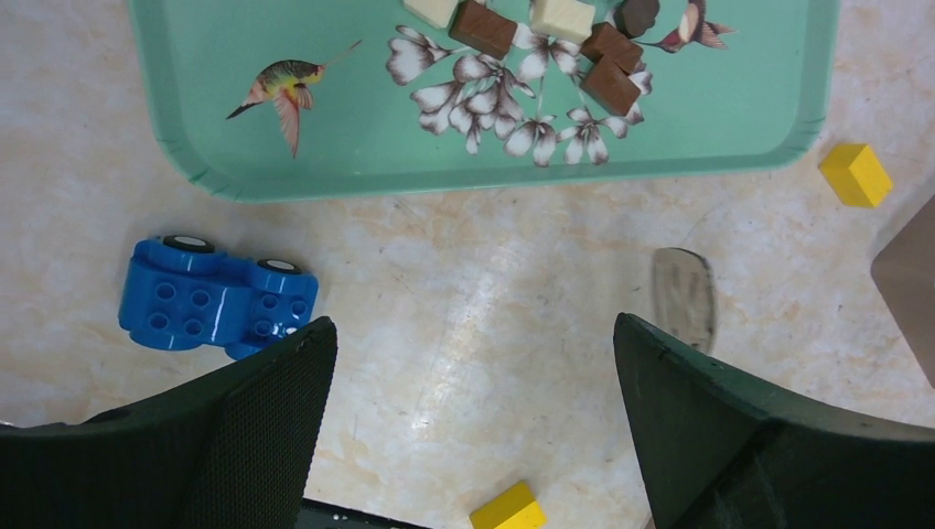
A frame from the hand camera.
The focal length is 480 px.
Question: I'd like the distance from the camera to the blue toy car. Tell me briefly.
Answer: About 24.5cm.

Question: Before I go further, how long is the yellow block seen at [851, 170]? Tell me briefly.
Answer: Approximately 5.8cm.

Question: Not the pixel distance, the real one: how far is the blue toy car seen at [212, 298] from the yellow block seen at [851, 170]? Tell me briefly.
Answer: About 45.6cm apart.

Question: Distance from camera: which is greater, the cream cube seen at [566, 21] or the yellow block seen at [851, 170]? Answer in a sentence.
Answer: The yellow block sits farther back.

